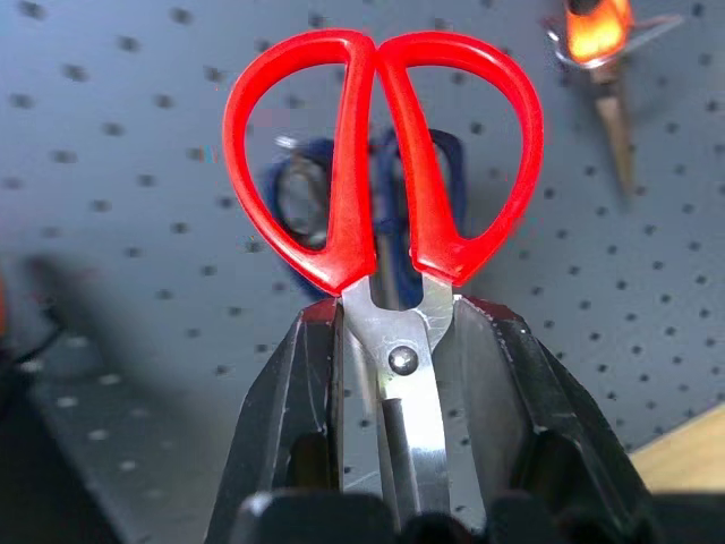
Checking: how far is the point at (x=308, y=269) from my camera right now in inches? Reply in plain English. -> Around 4.1 in.
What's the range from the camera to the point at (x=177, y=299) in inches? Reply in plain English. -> Maybe 8.4 in.
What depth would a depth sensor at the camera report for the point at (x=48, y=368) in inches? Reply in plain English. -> 8.5 in.
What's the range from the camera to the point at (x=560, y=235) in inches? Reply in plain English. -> Around 9.2 in.
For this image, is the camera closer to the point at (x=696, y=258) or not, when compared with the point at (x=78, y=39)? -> no
